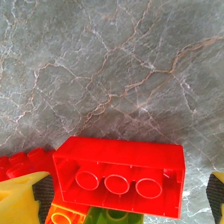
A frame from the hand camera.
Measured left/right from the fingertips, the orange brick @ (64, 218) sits 4 cm left.
